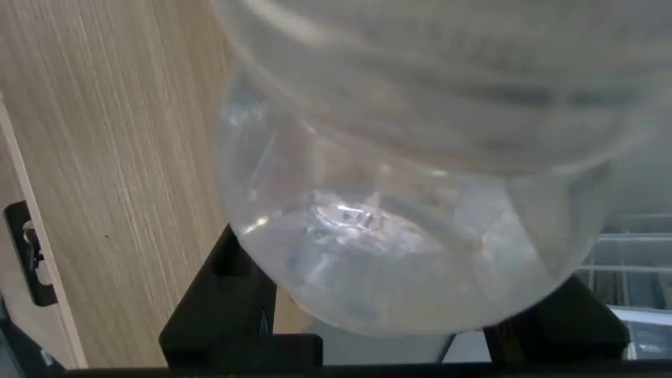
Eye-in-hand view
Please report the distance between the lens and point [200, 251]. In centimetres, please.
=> 40.6
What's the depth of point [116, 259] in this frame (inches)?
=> 13.2
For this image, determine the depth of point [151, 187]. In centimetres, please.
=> 36.6
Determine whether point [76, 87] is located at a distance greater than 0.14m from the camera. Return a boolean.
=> true
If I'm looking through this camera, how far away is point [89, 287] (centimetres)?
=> 31.6
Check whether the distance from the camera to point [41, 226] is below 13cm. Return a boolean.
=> false
